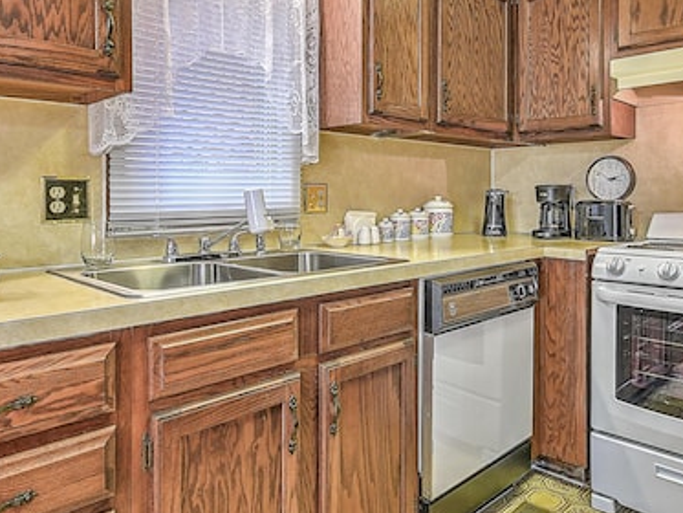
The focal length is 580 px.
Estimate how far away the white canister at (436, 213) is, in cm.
278.3
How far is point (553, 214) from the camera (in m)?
2.840
